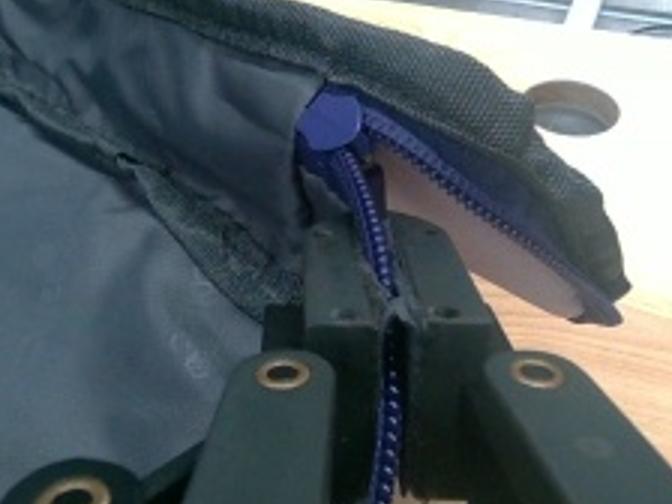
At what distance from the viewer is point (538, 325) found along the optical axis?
25.1cm

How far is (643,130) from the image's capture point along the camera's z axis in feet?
1.07

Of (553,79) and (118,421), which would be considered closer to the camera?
(118,421)

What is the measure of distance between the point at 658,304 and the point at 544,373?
0.21 m

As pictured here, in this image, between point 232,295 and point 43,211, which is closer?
point 232,295

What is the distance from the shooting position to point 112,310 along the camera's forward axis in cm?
14.5

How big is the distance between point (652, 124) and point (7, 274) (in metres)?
0.30

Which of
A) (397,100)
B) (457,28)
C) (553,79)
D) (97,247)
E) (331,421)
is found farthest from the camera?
(457,28)

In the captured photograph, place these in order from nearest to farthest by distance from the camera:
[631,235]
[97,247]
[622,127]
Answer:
[97,247] < [631,235] < [622,127]

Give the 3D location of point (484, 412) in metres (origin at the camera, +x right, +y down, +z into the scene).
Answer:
(0.016, 0.017, 0.071)

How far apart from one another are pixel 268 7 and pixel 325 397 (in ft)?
0.30

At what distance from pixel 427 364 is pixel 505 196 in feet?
0.17

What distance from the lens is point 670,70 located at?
36.1 centimetres

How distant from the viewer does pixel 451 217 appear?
0.13m

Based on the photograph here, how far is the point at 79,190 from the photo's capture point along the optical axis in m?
0.17

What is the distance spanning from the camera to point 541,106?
353 mm

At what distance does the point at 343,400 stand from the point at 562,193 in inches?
2.37

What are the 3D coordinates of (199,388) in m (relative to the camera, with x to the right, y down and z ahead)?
(-0.025, 0.025, 0.120)

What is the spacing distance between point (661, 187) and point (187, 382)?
0.26 m

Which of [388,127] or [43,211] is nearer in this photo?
[388,127]

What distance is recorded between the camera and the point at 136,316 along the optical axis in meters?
0.14

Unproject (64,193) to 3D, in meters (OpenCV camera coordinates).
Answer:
(-0.075, -0.016, 0.176)

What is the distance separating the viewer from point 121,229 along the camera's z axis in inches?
6.48
